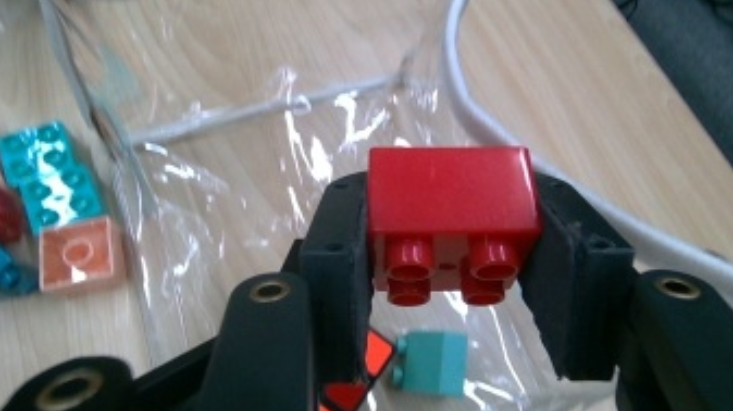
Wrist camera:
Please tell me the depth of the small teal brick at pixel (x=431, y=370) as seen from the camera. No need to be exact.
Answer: ~9 in.
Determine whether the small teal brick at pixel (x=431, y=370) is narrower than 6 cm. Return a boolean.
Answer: True
